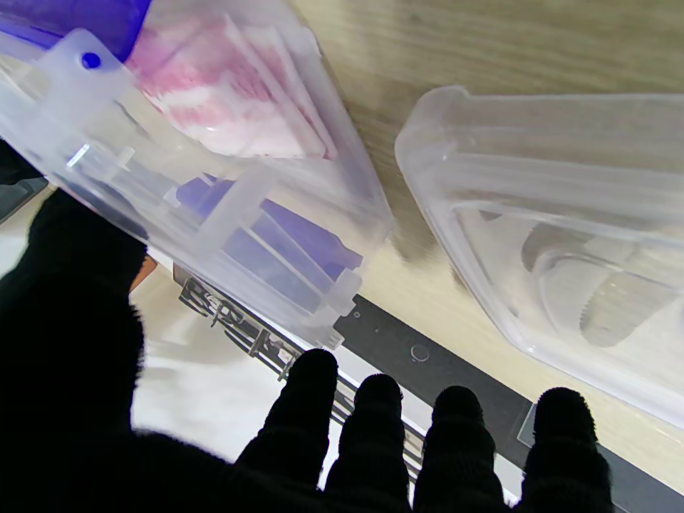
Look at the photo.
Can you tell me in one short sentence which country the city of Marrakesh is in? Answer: Marrakesh is in Morocco.
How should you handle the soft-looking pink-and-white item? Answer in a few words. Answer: Grip gently, without crushing it.
the point at (x=570, y=363) further than 40 centimeters from cam Answer: no
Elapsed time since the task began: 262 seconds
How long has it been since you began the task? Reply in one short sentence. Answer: It has been 262 seconds since the task began.
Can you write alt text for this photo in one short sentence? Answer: Black fingers reach toward two clear plastic containers on a light wood-grain surface.
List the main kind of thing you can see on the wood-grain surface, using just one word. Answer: Containers
